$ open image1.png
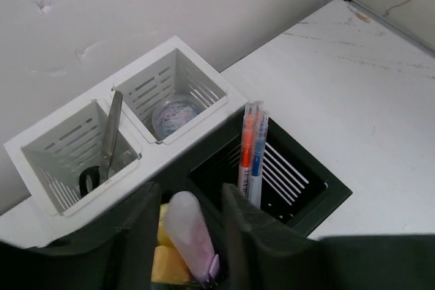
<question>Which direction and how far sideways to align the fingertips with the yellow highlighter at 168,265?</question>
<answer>left by 0.018 m</answer>
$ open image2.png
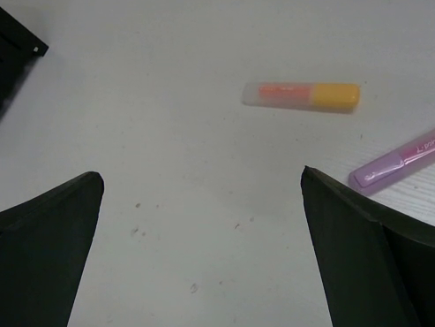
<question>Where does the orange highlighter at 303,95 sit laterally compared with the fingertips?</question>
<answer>right by 0.096 m</answer>
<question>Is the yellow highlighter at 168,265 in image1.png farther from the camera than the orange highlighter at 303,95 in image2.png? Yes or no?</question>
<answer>no</answer>
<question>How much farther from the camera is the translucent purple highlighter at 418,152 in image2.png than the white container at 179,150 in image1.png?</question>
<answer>0.061 m</answer>
